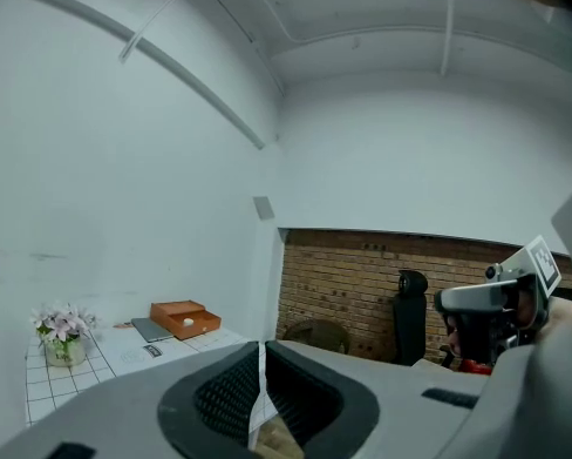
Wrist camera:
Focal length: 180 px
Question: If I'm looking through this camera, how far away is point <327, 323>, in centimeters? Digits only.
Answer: 134.0

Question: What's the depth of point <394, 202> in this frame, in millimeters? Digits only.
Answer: 1288

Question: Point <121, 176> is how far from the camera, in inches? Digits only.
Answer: 22.8

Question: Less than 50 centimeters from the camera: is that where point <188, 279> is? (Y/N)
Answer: N

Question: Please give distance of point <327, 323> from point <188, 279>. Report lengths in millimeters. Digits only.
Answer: 1137

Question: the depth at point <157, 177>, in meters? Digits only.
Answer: 0.751

